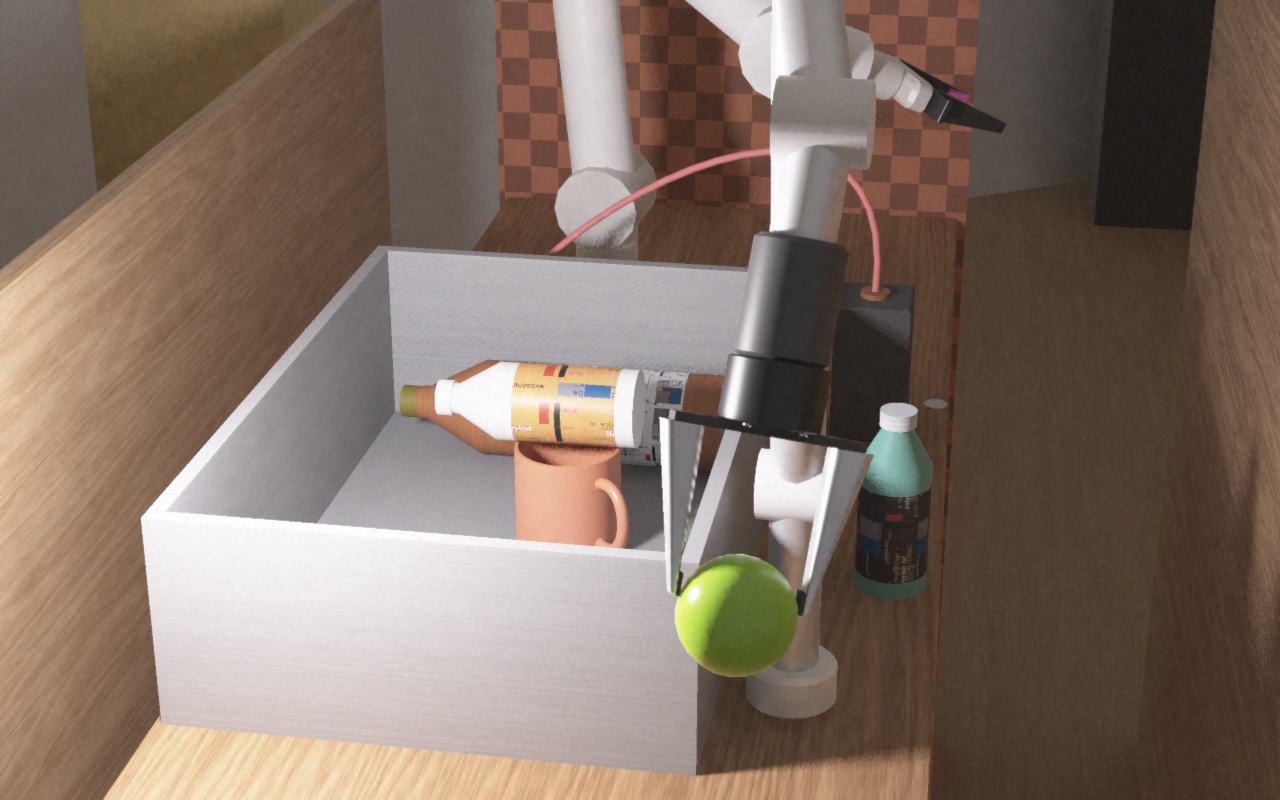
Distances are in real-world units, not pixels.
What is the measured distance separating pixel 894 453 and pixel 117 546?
28.00 inches

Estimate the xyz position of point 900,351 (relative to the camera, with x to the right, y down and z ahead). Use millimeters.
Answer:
(244, -45, 2028)

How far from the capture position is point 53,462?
5.882 ft

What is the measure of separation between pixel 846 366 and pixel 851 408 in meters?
0.043

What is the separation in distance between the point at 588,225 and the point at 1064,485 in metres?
1.827

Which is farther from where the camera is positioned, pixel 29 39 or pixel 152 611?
pixel 29 39

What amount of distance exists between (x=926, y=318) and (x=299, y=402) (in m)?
0.817

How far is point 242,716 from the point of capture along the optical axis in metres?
1.586

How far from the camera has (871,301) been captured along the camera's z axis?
6.681 ft

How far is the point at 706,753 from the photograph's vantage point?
5.137 ft

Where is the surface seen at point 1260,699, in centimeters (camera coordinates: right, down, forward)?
(54.9, 26.5, 191.3)

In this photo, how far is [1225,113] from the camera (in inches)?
94.84

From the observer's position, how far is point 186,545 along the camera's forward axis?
1.537 meters

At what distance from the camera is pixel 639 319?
204.7 cm

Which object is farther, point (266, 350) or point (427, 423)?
point (266, 350)

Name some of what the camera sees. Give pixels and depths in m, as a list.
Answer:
- bottle [551,403]: 1.780 m

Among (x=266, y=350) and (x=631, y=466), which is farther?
(x=266, y=350)

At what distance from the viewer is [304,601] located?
5.046ft
